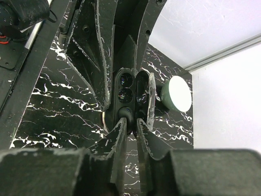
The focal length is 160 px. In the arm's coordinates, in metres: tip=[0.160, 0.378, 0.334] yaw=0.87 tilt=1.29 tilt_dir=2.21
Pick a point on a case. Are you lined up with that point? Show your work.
Case: at (125, 92)
Going straight down, the gripper lands at: (130, 120)
Offset right in the image ≈ -0.006 m
Offset up in the image ≈ 0.026 m
Image right, in the arm's axes = (cos(yaw), sin(yaw)) = (cos(0.87), sin(0.87)) = (0.645, 0.764)
Image up, in the arm's axes = (-sin(yaw), cos(yaw)) = (-0.764, 0.645)
Move = offset right × image right + offset up × image up = -0.006 × (0.645, 0.764) + 0.026 × (-0.764, 0.645) = (-0.024, 0.012) m
Target = tip + move = (0.160, 0.378) + (-0.024, 0.012) = (0.136, 0.390) m
Distance to move = √((-0.024)² + 0.012²) = 0.027 m
Lined up (within 0.02 m)? 0.027 ≥ 0.02, so no
